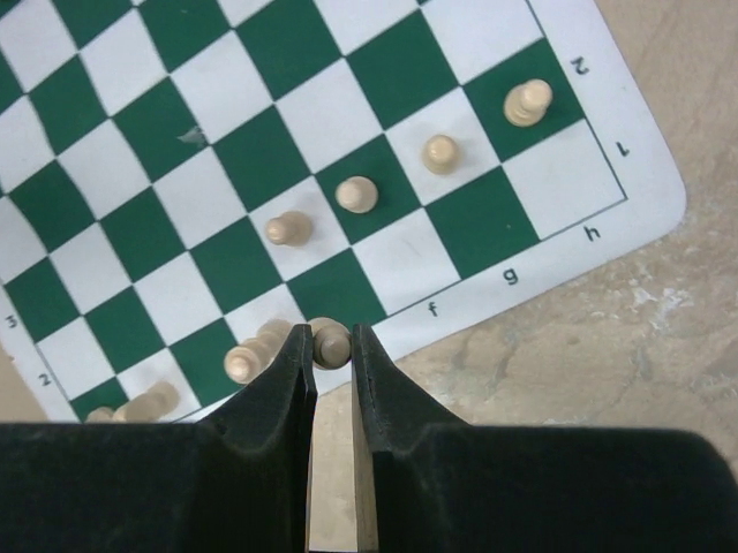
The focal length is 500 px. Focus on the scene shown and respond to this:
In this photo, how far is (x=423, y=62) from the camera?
214 millimetres

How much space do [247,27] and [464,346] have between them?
0.17m

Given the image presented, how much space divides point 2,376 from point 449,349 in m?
0.25

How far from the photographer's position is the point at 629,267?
0.22m

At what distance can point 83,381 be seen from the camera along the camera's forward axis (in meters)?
0.26

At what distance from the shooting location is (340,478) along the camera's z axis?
251mm

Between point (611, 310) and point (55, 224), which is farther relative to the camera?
point (55, 224)

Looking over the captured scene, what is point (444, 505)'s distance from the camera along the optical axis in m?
0.03

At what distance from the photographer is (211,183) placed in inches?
9.28

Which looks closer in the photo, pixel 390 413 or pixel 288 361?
pixel 390 413

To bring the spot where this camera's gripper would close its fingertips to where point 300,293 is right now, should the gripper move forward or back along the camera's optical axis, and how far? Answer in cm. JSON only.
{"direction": "forward", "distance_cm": 8.8}

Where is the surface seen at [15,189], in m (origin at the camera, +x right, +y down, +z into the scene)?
(-0.186, -0.046, 0.251)

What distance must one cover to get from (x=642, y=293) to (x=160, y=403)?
22.8cm

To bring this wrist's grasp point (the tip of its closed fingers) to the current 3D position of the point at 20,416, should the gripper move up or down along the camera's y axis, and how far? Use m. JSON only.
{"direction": "down", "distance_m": 0.064}

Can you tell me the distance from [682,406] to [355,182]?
16.9cm

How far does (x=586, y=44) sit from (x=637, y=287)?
3.98 inches

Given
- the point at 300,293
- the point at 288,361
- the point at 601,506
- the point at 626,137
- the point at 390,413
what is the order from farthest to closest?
1. the point at 300,293
2. the point at 626,137
3. the point at 288,361
4. the point at 390,413
5. the point at 601,506

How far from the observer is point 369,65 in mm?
217

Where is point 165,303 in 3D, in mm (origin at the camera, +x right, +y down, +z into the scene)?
(-104, 14, 249)

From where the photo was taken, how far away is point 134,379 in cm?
25.9

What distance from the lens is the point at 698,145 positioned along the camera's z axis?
0.672 ft

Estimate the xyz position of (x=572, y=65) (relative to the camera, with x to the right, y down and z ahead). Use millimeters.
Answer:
(81, -85, 206)

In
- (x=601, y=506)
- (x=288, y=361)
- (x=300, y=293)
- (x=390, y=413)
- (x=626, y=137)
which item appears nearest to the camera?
(x=601, y=506)

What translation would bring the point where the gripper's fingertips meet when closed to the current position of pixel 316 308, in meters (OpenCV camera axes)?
(-0.015, -0.003, 0.088)

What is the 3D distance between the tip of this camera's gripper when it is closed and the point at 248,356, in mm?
65

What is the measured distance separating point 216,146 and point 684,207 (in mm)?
203
